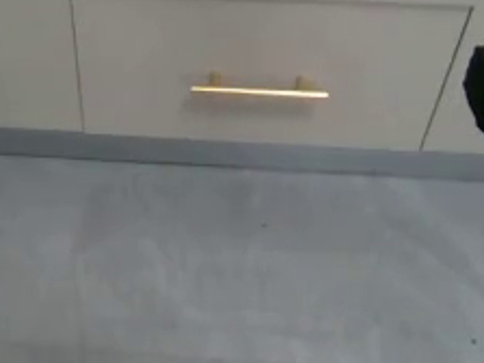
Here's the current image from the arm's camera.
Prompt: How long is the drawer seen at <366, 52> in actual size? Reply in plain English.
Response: Along its longest axis, the drawer seen at <366, 52> measures 38.1 cm.

